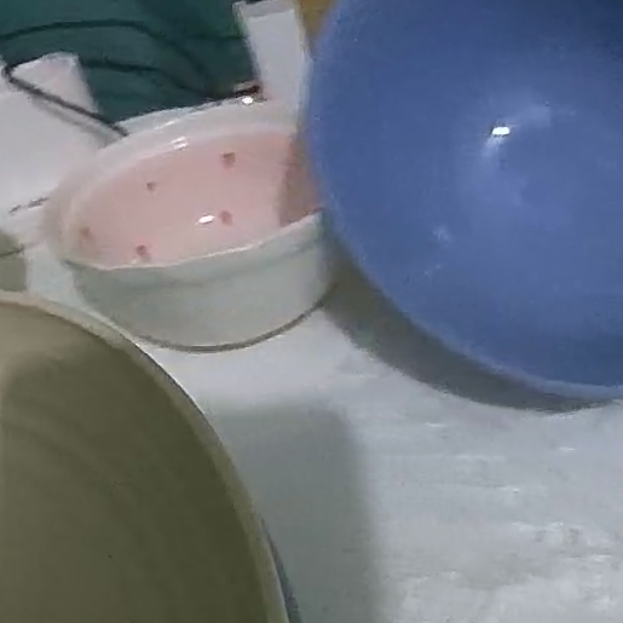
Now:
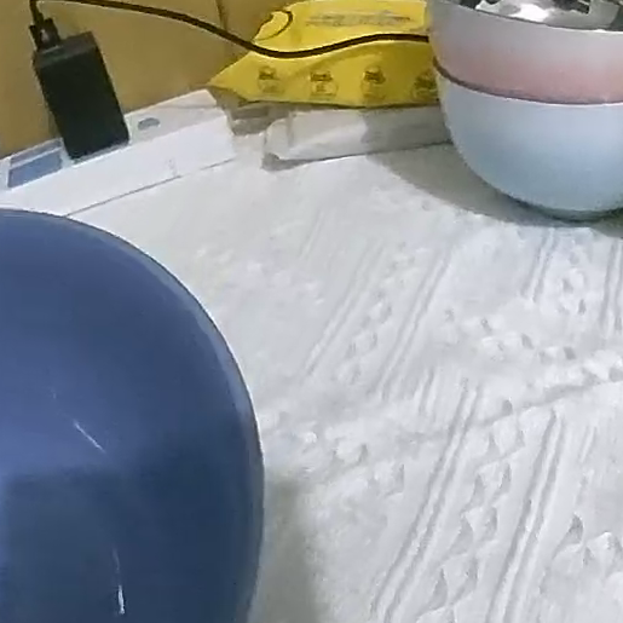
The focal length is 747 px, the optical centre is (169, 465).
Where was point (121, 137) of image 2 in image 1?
hidden
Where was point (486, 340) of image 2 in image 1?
out of view
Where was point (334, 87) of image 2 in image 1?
out of view
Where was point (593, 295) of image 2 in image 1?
out of view
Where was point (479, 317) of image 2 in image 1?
out of view
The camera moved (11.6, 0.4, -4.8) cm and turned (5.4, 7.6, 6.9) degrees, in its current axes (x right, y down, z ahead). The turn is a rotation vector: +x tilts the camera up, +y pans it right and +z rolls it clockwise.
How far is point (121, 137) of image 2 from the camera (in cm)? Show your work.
In image 1: hidden, so can't triangulate
Depth by eye ≈ 40.6 cm
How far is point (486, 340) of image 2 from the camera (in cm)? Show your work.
In image 1: out of view, so can't triangulate
Depth by eye ≈ 24.9 cm
